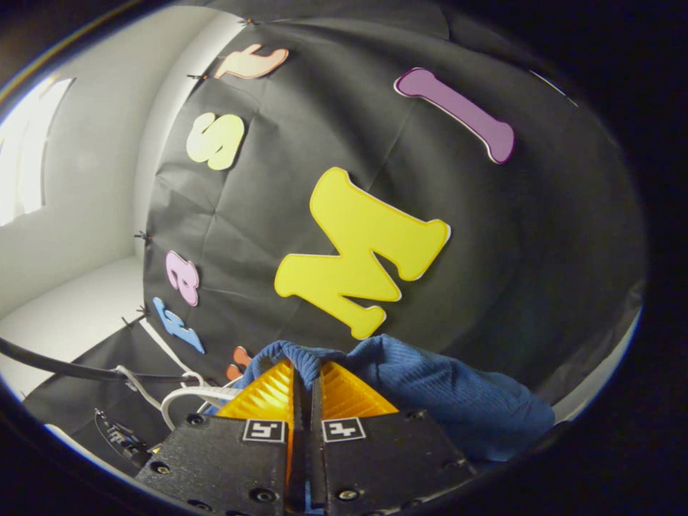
Give the depth of the spot at pixel x=438, y=123 relative to the camera. Measure in cm.

35.5

How far away does the spot at pixel x=132, y=262 sit from the point where this was shot, in cm?

160.4

Let me know the depth of the spot at pixel x=453, y=178. Measure in cm.

37.9

Roughly how far is the spot at pixel x=454, y=153 from the spot at pixel x=132, y=262 in the actual scene, in cm?

264.8

Is it more than 61 cm from the camera to the spot at pixel x=168, y=282? (yes/no)

Yes

What distance separates the spot at pixel x=436, y=196 from the camera, in cm?

39.7

distance from the spot at pixel x=475, y=299 to the spot at pixel x=436, y=196, in cm?

23.9

